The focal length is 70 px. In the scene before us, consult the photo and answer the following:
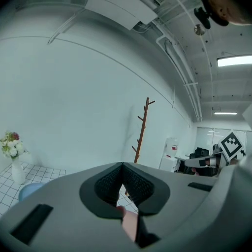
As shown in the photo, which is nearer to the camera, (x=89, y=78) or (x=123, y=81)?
(x=89, y=78)

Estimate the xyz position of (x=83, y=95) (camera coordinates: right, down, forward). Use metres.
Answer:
(-0.411, -0.295, 0.626)

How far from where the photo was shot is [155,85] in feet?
4.214

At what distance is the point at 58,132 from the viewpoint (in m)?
0.514

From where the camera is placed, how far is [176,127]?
1.940 m

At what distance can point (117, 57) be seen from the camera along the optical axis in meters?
0.801

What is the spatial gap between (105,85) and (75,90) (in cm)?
32.4

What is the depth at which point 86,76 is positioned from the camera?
24.43 inches

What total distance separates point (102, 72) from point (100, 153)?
36.05 inches

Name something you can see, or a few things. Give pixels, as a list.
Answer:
- blue plate [28, 189]
- pink plate [129, 224]

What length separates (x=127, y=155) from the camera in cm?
96.0

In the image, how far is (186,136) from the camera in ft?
9.215

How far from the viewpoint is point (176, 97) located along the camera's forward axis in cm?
191.3

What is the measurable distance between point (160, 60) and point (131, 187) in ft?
7.965

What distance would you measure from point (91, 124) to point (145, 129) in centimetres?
78.6

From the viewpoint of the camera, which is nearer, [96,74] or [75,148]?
[75,148]

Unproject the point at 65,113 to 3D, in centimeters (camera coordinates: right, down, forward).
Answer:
(-54.0, -11.3, 54.6)
